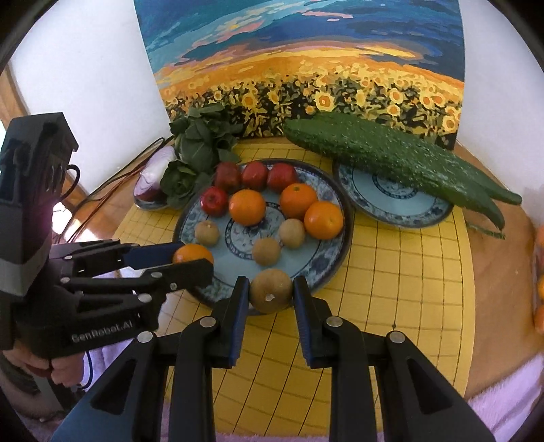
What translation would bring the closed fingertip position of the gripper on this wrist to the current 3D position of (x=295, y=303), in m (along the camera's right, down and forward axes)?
(0.010, 0.002, -0.027)

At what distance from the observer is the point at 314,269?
162 mm

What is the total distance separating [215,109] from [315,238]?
220 millimetres

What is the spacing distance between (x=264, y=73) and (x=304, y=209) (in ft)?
0.69

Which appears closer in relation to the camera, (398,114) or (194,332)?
(194,332)

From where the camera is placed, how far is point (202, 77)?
24.9cm

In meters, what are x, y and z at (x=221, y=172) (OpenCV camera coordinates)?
(-0.056, -0.060, 0.216)

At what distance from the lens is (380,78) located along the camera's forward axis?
0.639ft

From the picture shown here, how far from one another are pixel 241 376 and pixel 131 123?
1.661 ft

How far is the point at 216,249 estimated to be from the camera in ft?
0.65

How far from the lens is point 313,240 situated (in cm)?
18.1

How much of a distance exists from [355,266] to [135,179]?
417 millimetres

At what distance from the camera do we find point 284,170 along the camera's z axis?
201mm

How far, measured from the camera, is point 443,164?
0.15m

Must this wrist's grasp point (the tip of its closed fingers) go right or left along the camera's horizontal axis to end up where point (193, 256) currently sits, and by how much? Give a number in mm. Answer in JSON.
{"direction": "left", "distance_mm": 63}

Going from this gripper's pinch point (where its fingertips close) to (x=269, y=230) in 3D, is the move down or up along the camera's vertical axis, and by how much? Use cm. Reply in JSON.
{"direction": "up", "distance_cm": 3.4}

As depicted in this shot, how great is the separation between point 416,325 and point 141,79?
0.57m

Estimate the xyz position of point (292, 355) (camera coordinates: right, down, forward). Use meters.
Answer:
(0.015, 0.096, 0.135)

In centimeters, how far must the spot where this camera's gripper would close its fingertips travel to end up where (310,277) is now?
4.0

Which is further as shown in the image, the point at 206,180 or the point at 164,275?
the point at 206,180

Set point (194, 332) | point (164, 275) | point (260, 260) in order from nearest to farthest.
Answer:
point (194, 332)
point (164, 275)
point (260, 260)

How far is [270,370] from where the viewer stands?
13.1 cm

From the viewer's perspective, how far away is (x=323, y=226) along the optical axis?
0.518 ft

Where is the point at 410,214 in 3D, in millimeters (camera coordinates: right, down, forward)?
(136, -13, 174)

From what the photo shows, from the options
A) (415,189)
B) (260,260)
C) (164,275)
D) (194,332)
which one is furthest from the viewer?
(415,189)

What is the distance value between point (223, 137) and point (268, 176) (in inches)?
4.15
